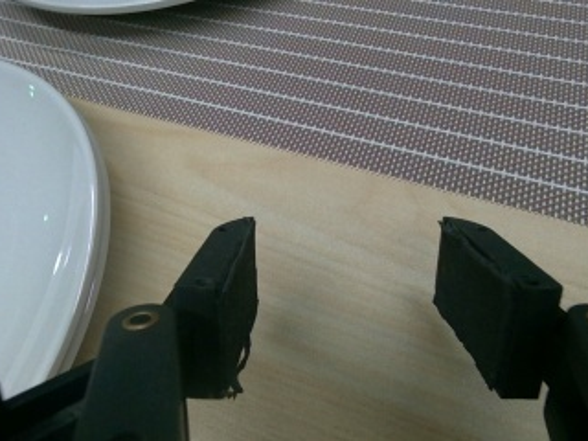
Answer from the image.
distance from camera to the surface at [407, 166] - 13.9 cm
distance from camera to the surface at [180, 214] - 14.1 cm
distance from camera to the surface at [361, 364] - 10.9 cm
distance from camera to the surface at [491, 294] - 7.1 cm
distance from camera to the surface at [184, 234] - 13.7 cm
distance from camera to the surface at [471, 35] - 16.7 cm
